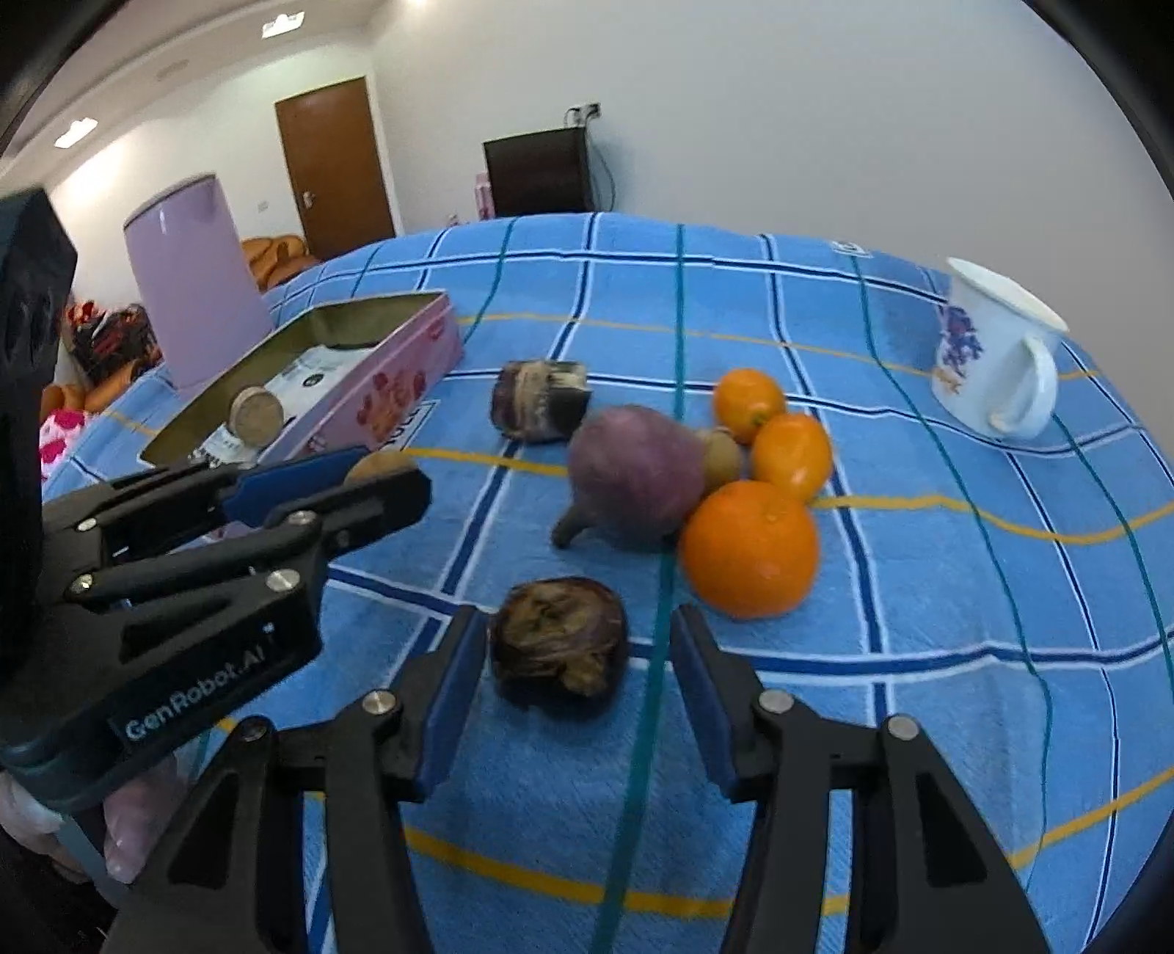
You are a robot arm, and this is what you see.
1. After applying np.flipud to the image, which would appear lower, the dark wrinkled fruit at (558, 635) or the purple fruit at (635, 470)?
the purple fruit
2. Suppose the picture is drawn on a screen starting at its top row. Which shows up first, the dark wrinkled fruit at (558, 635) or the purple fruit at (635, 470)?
the purple fruit
